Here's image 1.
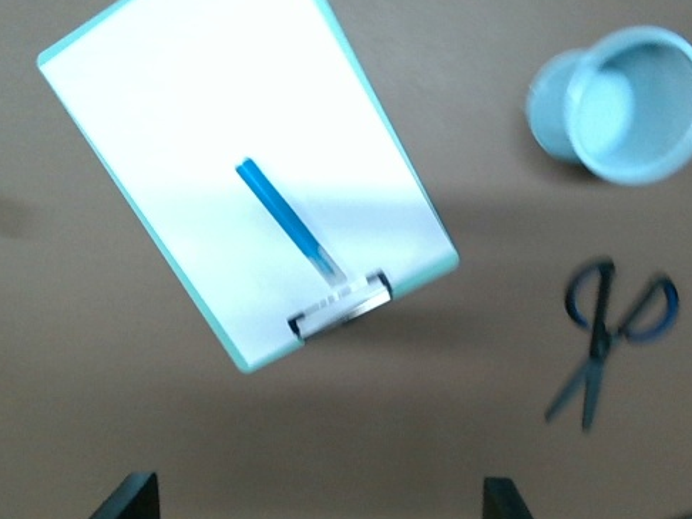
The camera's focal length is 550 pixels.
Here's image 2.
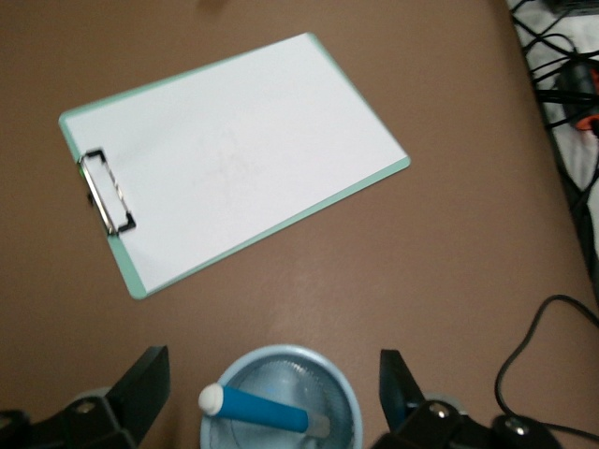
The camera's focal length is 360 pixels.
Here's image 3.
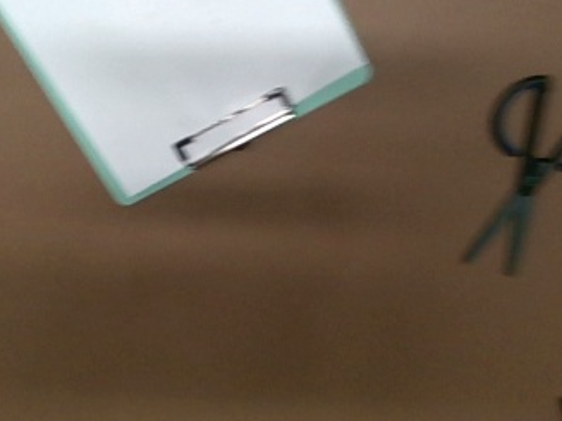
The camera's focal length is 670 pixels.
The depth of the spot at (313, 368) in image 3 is 60 centimeters.
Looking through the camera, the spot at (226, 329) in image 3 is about 58 centimeters away.
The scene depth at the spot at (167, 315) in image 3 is 57 centimeters.
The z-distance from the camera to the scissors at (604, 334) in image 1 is 48 centimeters.
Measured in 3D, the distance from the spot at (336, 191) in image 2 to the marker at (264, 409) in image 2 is 22 centimeters.
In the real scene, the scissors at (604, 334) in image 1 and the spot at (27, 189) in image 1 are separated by 51 centimeters, point to point.
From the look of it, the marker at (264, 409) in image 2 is 21 centimeters from the camera.
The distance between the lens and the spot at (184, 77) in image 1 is 45 centimeters.
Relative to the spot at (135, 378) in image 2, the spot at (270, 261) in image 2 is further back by 21 centimeters.
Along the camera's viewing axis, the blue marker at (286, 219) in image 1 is 45 centimeters out.
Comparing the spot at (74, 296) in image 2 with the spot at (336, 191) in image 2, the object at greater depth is the spot at (336, 191) in image 2.
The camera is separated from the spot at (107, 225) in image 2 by 33 centimeters.
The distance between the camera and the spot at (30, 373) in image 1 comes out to 51 centimeters.
